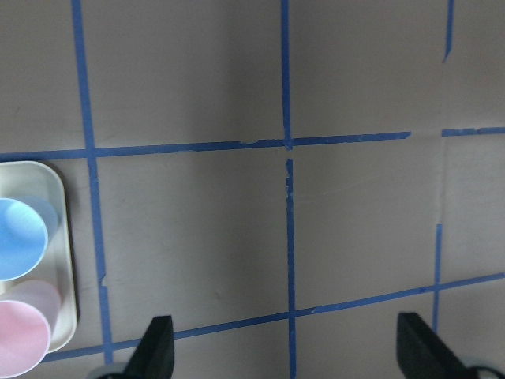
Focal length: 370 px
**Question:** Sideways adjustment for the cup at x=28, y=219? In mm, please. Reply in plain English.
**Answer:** The sideways correction needed to align the end effector with the cup at x=28, y=219 is 237 mm to the left.

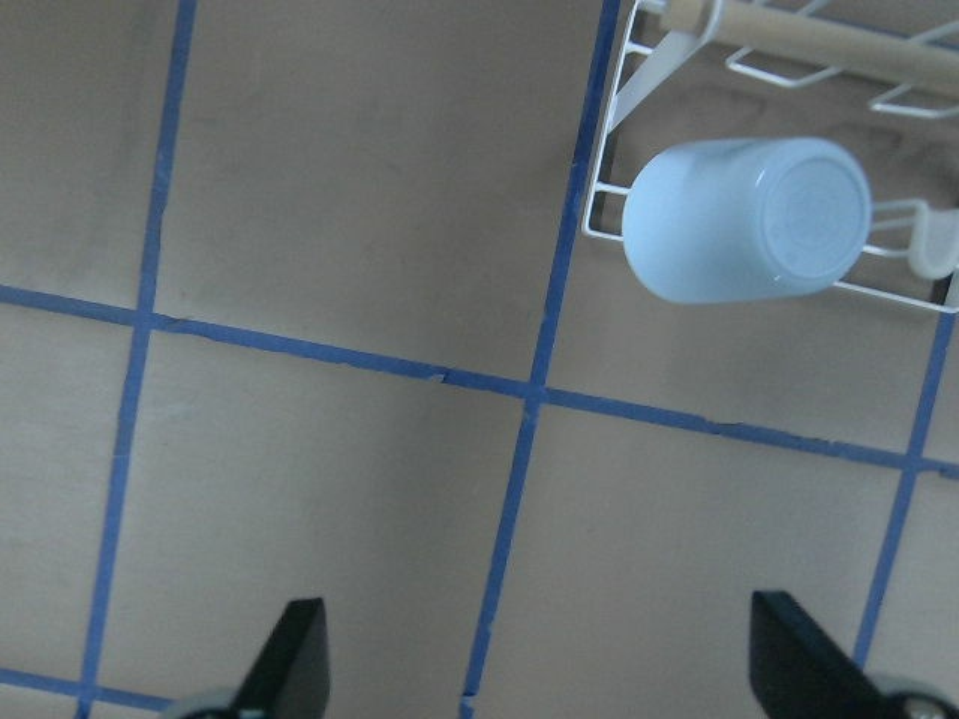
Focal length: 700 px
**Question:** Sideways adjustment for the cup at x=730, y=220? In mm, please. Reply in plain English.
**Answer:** The sideways correction needed to align the end effector with the cup at x=730, y=220 is 80 mm to the right.

